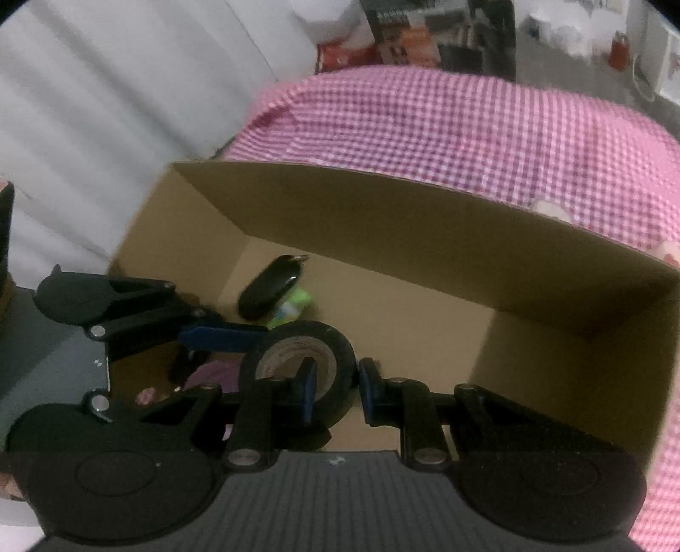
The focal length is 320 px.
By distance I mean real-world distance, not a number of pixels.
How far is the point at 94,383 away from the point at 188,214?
15.7 centimetres

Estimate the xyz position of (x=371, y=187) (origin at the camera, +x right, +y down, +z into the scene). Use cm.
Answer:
(1.4, -4.4, 13.3)

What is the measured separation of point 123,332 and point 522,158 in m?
0.30

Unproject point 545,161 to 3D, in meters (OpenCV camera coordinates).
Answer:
(0.168, -0.104, 0.202)

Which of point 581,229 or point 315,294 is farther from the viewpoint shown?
point 315,294

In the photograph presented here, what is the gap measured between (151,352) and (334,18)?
141.3 centimetres

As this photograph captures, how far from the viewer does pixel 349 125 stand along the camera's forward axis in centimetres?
28.9

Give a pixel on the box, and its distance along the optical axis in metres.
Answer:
(552,271), 0.120 metres

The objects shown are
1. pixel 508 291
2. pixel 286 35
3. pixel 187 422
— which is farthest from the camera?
pixel 286 35

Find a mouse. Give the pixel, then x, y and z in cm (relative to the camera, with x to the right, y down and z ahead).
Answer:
(267,289), at (-5.5, 0.0, 23.9)

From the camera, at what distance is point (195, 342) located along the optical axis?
0.510ft

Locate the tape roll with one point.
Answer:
[297,374]

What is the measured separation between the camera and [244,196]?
199 mm

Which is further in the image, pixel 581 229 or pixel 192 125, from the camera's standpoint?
pixel 192 125

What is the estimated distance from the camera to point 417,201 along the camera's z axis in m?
0.13

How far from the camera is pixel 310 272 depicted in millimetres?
246

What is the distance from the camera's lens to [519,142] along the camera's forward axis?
0.697 ft

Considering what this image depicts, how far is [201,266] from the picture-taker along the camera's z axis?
0.804 feet

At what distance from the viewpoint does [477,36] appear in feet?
1.99

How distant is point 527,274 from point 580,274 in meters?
0.03
